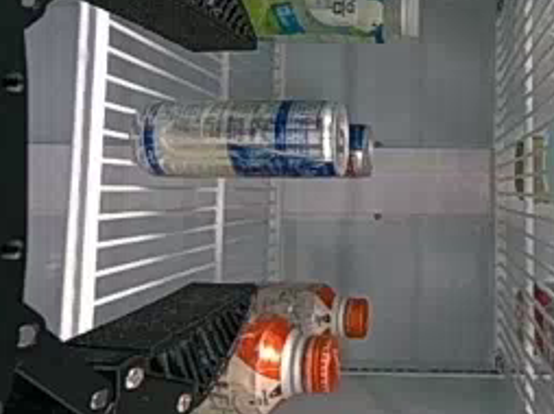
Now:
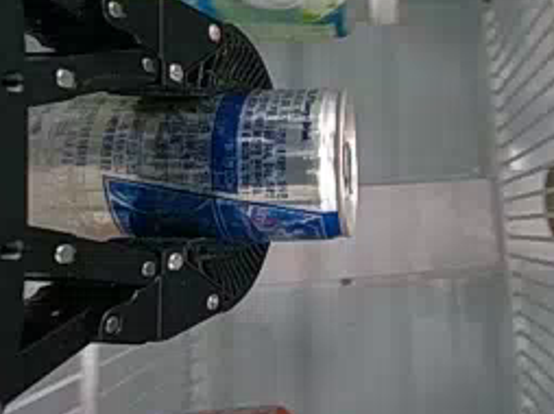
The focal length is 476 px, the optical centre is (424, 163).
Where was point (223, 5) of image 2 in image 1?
[304, 22]
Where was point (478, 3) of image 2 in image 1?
[493, 11]
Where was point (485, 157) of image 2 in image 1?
[490, 133]
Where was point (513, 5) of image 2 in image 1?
[510, 19]
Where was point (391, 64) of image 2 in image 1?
[422, 56]
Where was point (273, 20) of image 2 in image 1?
[335, 33]
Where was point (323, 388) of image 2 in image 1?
[356, 289]
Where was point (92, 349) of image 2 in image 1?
[221, 231]
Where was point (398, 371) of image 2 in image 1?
[410, 283]
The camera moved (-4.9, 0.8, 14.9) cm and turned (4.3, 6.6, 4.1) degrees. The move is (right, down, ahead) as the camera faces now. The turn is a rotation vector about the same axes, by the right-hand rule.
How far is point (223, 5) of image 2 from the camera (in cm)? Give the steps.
In image 1: (304, 22)
Lens distortion: small
Without the rotation = (304, 22) rotated by (-4.3, -6.6, -4.1) degrees = (238, 67)
Shift in y = 67 - 5 = 62 px
Pixels from centre = 67 - 163 = -96 px
Depth = (focal length * move down - pixels from centre * move ahead) / shift = (476 * 0.8 - (-96) * 14.9) / 62 = (380.8 - (-1430.4)) / 62 = 1811.2 / 62 = 29.2 cm
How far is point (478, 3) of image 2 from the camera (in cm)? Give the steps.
In image 1: (493, 11)
Lens distortion: small
Without the rotation = (493, 11) rotated by (-4.3, -6.6, -4.1) degrees = (427, 48)
Shift in x = 427 - 478 = -51 px
Pixels from centre = 427 - 424 = 3 px
Depth = (focal length * move right - pixels from centre * move ahead) / shift = (476 * (-4.9) - 3 * 14.9) / (-51) = (-2332.4 - 44.7) / (-51) = -2377.1 / (-51) = 46.6 cm
